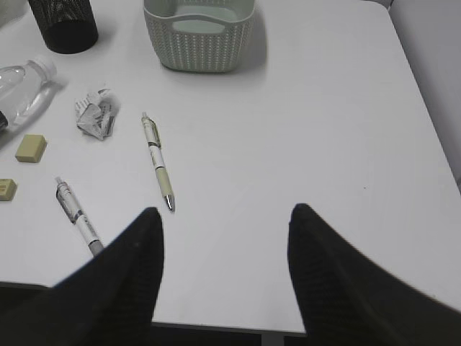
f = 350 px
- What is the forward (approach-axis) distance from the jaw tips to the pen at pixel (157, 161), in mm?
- 271 millimetres
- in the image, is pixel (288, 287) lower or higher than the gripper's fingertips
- Lower
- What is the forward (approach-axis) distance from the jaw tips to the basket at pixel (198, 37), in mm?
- 373 millimetres
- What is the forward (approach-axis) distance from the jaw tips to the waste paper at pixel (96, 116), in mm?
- 326 millimetres
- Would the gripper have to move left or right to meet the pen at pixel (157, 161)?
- Left
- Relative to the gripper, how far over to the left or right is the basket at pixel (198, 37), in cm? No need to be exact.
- 3 centimetres left
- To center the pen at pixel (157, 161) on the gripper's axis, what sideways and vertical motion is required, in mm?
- 77 millimetres left, 96 millimetres down
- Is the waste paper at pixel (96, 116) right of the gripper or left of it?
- Left
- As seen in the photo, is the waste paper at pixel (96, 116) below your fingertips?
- No
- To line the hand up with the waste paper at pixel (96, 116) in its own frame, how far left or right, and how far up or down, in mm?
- 158 millimetres left, 60 millimetres down
